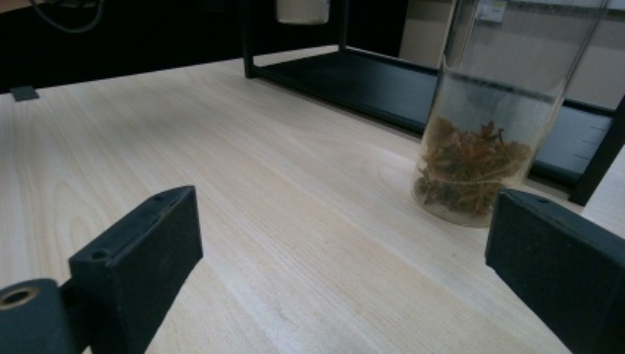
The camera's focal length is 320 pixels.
distant one of the surface at (363, 109), the surface at (345, 266): the surface at (363, 109)
distant one of the surface at (304, 120), the surface at (99, 177): the surface at (304, 120)
range to the surface at (319, 193): 22.4 cm
